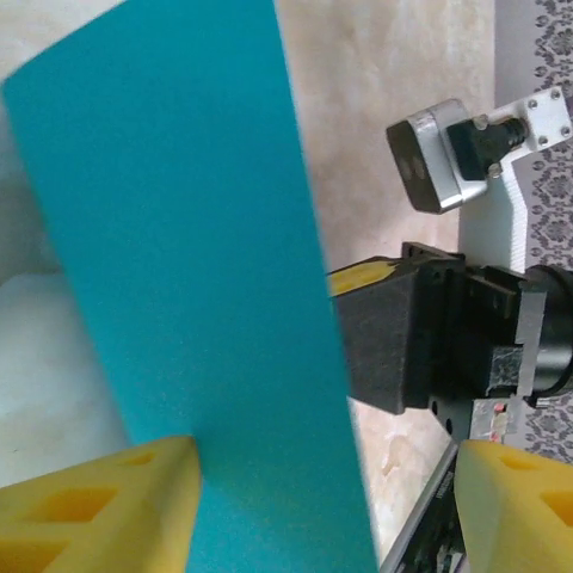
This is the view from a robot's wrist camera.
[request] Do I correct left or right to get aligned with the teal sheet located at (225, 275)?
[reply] Left
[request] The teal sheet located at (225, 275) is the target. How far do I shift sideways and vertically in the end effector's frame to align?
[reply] Left: 0.7 in, up: 1.5 in
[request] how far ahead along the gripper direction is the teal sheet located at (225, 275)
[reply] About 0.2 in
